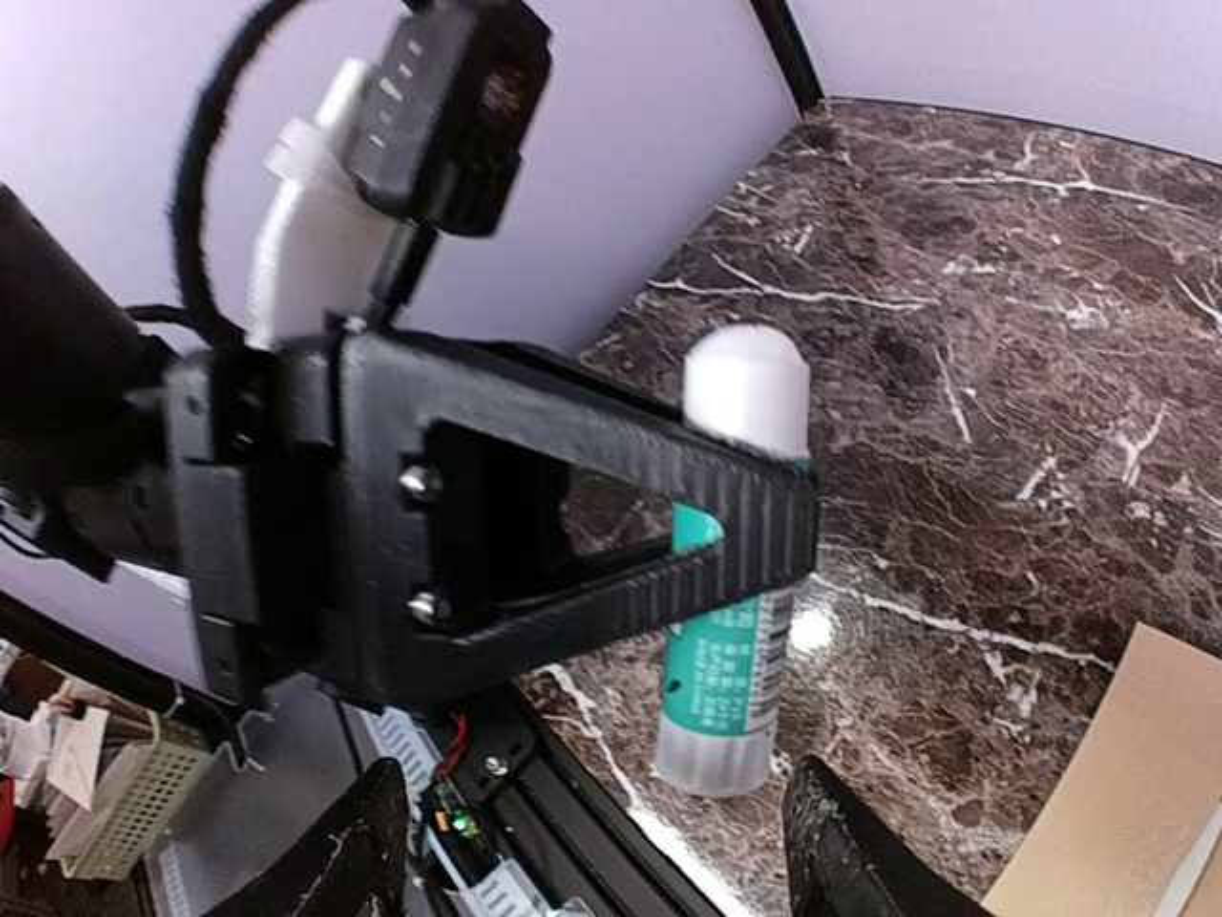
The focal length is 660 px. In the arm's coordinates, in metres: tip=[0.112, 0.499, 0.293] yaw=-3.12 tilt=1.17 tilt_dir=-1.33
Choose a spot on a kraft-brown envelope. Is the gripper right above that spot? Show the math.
Kraft-brown envelope: pixel (1110, 803)
Spot straight below the gripper: (846, 849)
Gap right in the picture ~ 0.143 m
Gap up in the picture ~ -0.012 m (measured in the arm's xy plane; from this camera angle, the point appears above the landing spot)
Picture right, in the arm's axes = (cos(yaw), sin(yaw)) = (cos(-3.12), sin(-3.12)) = (-1.000, -0.022)
Picture up, in the arm's axes = (-sin(yaw), cos(yaw)) = (0.022, -1.000)
Move = gap right * picture right + gap up * picture up = 0.143 * (-1.000, -0.022) + (-0.012) * (0.022, -1.000) = (-0.143, 0.009) m
Target = tip + move = (0.112, 0.499) + (-0.143, 0.009) = (-0.031, 0.508) m
Length of the move = sqrt((-0.143)**2 + 0.009**2) = 0.143 m
Lined up (within 0.02 m)? 0.143 >= 0.02, so no
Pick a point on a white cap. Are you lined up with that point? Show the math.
White cap: pixel (745, 373)
Spot straight below the gripper: (846, 849)
Gap right in the picture ~ 0.037 m (measured in the arm's xy plane; from this camera angle, the point appears left of the landing spot)
Gap up in the picture ~ 0.057 m
Picture right, in the arm's axes = (cos(yaw), sin(yaw)) = (cos(-3.12), sin(-3.12)) = (-1.000, -0.022)
Picture up, in the arm's axes = (-sin(yaw), cos(yaw)) = (0.022, -1.000)
Move = gap right * picture right + gap up * picture up = 0.037 * (-1.000, -0.022) + 0.057 * (0.022, -1.000) = (-0.036, -0.058) m
Target = tip + move = (0.112, 0.499) + (-0.036, -0.058) = (0.076, 0.441) m
Length of the move = sqrt((-0.036)**2 + (-0.058)**2) = 0.068 m
Lined up (within 0.02 m)? 0.068 >= 0.02, so no
